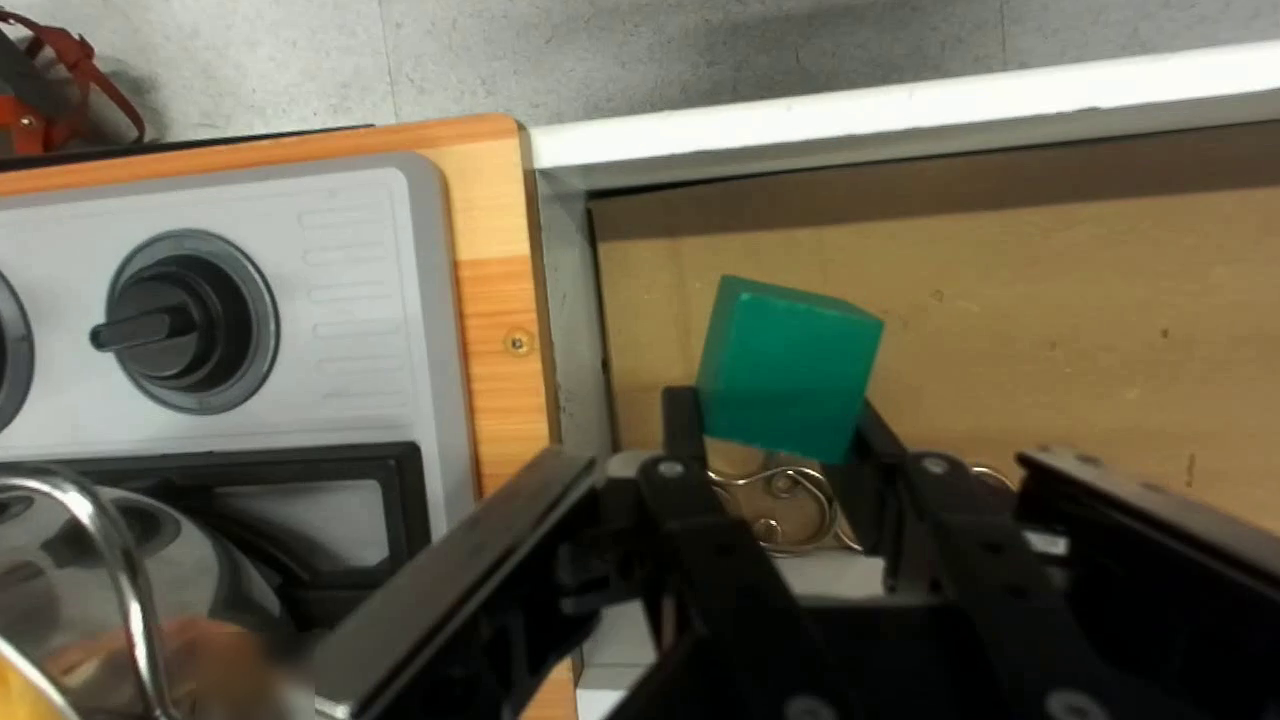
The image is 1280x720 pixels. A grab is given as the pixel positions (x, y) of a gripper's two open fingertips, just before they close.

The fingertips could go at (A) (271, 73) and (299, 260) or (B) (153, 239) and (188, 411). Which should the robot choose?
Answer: B

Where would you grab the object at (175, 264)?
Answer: [[180, 173], [196, 471]]

